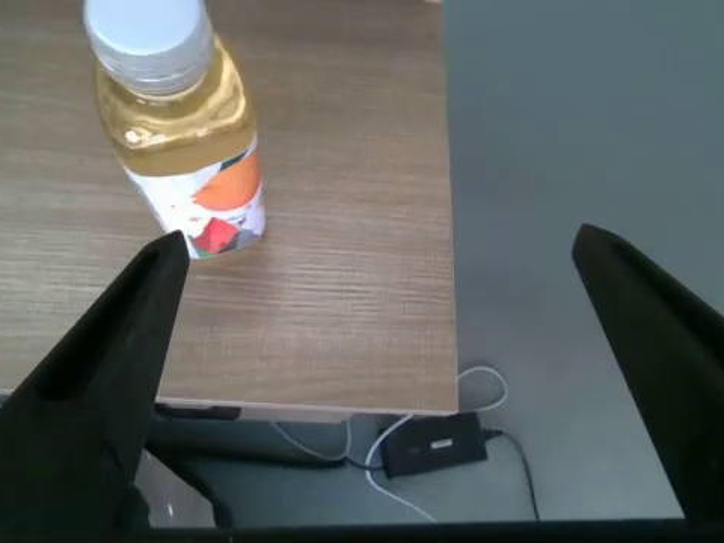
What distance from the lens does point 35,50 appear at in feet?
1.181

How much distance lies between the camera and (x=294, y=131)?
0.369 m

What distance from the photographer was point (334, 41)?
401mm

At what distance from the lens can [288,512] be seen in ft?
2.682

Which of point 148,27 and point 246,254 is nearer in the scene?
point 148,27

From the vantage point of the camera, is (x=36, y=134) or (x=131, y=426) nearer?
(x=131, y=426)

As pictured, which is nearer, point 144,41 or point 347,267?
point 144,41

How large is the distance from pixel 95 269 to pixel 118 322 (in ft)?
0.844

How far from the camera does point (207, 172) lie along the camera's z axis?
0.684 ft

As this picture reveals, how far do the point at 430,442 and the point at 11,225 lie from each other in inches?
28.07

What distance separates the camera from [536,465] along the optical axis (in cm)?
90.9

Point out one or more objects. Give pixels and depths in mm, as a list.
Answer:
- bottle (183, 144): 188 mm

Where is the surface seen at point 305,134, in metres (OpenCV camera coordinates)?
(-0.043, -0.103, 0.370)

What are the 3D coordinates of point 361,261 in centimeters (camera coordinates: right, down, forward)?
(-0.1, -0.7, 34.3)

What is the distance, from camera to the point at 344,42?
1.319 ft

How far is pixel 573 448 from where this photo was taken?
36.73 inches

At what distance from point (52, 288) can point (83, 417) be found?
280mm

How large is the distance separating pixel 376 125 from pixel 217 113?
0.216 m
